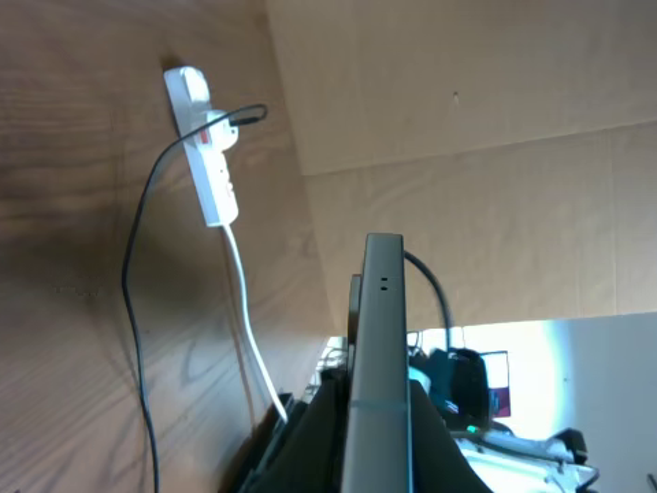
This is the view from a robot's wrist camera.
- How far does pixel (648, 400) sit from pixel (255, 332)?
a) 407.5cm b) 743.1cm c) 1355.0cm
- a
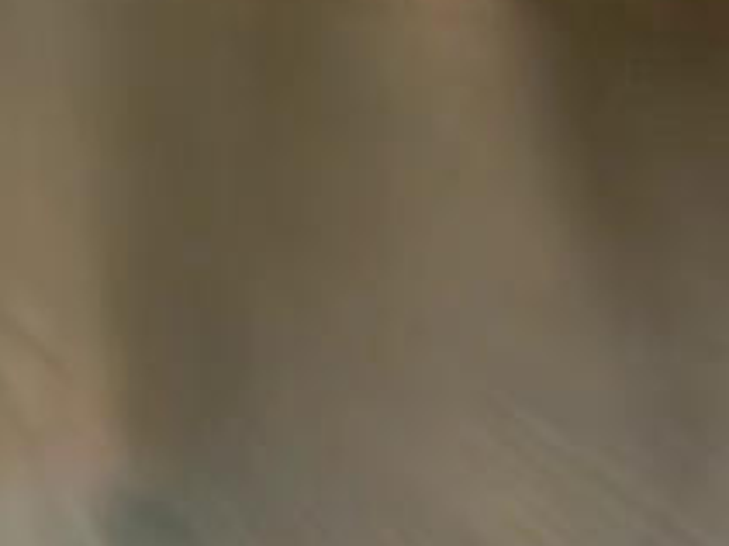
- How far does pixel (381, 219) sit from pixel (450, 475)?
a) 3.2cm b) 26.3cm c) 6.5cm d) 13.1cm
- c
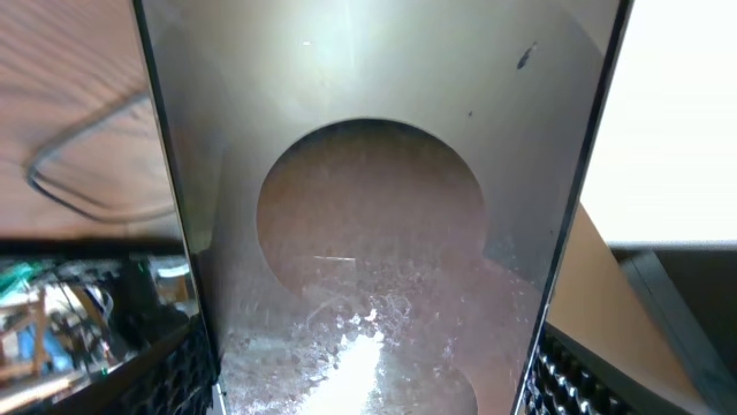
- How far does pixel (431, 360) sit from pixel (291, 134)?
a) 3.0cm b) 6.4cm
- b
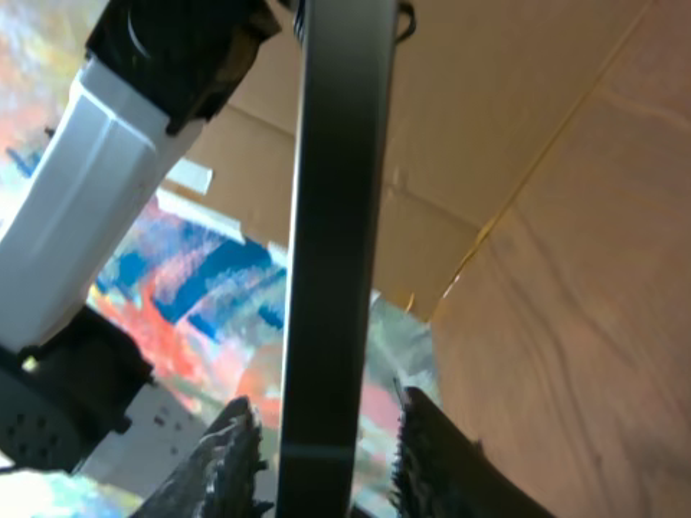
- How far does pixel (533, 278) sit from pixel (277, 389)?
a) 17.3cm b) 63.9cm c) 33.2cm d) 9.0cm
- b
